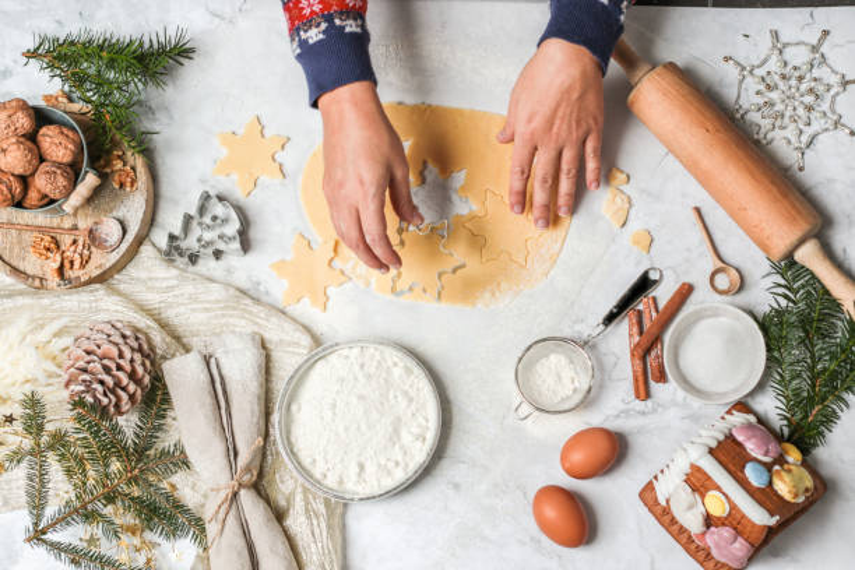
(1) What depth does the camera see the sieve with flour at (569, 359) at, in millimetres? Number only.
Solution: 754
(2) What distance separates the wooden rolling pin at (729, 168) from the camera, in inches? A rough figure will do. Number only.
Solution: 28
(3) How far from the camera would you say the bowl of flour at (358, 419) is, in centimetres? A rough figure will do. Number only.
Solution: 74
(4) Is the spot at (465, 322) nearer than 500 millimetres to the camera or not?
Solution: No.
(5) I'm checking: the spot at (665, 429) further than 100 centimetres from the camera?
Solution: No.
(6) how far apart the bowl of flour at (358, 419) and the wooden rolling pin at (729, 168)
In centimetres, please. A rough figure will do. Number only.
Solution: 41
